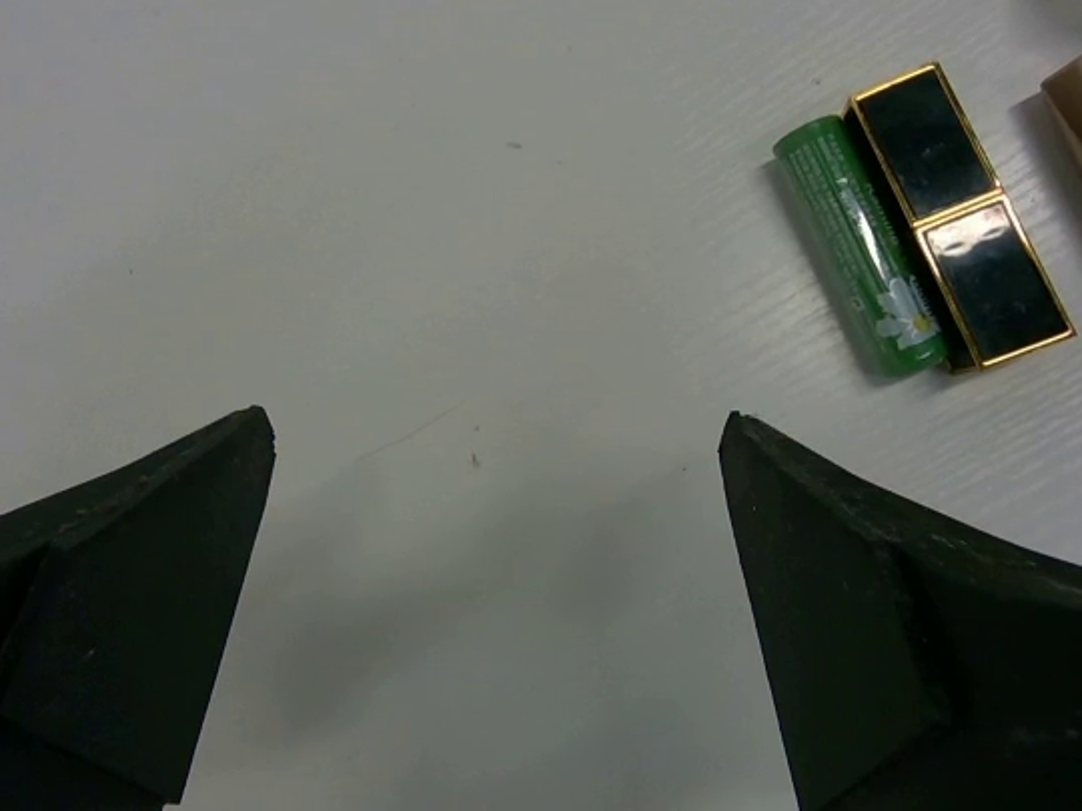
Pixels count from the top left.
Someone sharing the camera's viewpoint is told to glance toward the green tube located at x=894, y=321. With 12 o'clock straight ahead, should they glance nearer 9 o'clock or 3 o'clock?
3 o'clock
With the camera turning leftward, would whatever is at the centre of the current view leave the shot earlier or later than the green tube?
later
